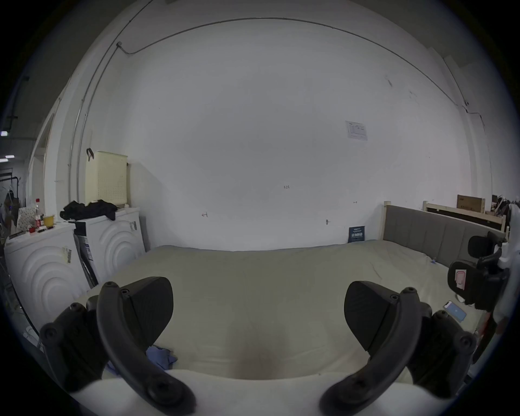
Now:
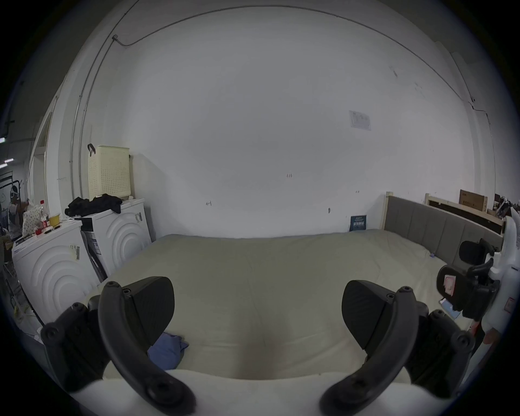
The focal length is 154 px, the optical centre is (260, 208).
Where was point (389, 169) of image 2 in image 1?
[386, 179]
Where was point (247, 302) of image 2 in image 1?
[242, 315]
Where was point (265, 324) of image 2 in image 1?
[261, 338]
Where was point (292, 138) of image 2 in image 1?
[288, 149]
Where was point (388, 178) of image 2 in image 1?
[386, 187]
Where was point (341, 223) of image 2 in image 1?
[339, 235]
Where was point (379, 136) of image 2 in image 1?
[375, 146]
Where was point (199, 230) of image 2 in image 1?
[194, 242]
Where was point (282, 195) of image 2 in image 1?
[279, 206]
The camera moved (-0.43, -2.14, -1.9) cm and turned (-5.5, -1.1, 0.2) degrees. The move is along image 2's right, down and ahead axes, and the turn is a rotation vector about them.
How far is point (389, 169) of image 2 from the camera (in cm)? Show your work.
Match in image 1: (386, 179)
Lens distortion: too large to triangulate
Depth: about 109.1 cm
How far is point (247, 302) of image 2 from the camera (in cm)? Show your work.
Match in image 1: (242, 315)
Lens distortion: too large to triangulate
Depth: about 52.2 cm
